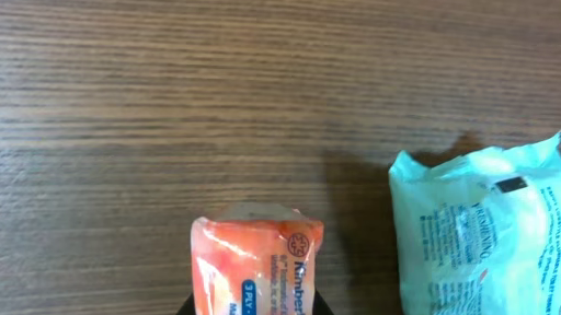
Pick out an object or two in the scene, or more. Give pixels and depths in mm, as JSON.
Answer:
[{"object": "orange Kimberly-Clark tissue pack", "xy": [256, 287], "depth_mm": 64}]

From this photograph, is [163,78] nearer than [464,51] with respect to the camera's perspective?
Yes

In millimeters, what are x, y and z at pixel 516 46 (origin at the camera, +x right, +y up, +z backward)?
(114, 54, -181)

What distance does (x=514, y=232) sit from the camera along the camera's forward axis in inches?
5.33

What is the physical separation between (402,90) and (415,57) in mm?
17

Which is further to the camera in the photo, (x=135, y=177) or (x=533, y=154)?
(x=533, y=154)

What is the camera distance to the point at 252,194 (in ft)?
0.471

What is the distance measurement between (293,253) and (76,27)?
121 millimetres

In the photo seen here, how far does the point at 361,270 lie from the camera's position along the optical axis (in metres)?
0.154

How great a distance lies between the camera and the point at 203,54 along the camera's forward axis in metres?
0.141

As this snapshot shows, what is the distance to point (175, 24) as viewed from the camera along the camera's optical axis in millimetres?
139

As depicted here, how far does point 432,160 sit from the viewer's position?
0.166 metres

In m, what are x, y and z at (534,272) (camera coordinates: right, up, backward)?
(0.095, -0.044, -0.137)

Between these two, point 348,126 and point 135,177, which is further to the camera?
point 348,126

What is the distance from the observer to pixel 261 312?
0.064 metres

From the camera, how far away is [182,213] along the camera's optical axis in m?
0.136

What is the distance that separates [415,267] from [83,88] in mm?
144

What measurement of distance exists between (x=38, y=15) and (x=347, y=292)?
0.536ft
